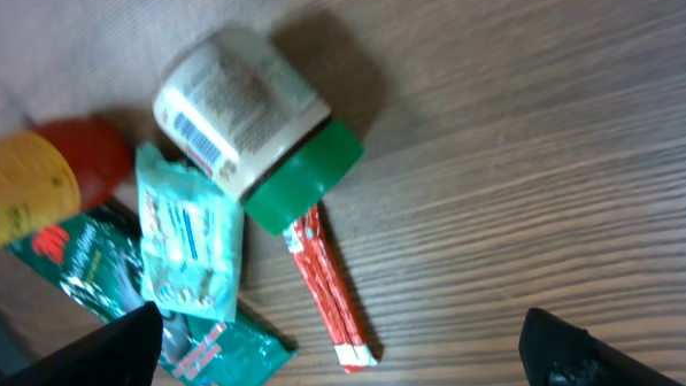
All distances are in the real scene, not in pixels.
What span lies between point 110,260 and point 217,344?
0.366 feet

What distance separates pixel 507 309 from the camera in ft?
0.760

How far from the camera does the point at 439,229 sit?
0.724 ft

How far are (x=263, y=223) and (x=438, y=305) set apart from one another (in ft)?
0.444

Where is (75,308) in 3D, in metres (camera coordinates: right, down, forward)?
(-0.277, 0.120, 0.383)

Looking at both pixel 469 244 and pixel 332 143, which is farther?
pixel 469 244

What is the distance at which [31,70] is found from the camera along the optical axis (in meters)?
0.260

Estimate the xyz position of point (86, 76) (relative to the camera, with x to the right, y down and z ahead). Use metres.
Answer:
(-0.173, -0.079, 0.248)

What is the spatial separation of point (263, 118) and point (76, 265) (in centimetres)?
27.6

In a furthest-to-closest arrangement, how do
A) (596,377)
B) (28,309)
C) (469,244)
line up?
(28,309) > (469,244) > (596,377)

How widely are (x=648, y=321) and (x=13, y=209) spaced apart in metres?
0.352

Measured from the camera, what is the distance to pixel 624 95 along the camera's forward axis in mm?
165

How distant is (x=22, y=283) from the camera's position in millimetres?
391

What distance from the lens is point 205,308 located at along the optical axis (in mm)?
264

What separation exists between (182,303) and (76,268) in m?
0.136

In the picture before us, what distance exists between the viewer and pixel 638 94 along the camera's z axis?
0.164 meters

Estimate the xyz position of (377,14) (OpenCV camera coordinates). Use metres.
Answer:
(0.017, -0.087, 0.180)

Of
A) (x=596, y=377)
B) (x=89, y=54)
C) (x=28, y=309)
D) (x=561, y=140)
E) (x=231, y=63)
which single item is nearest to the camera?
(x=596, y=377)

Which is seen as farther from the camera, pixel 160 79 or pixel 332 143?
pixel 160 79

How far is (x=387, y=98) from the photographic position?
0.643 ft

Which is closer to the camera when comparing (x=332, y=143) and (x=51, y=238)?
(x=332, y=143)

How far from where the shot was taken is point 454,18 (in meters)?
0.171

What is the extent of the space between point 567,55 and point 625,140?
1.94 inches
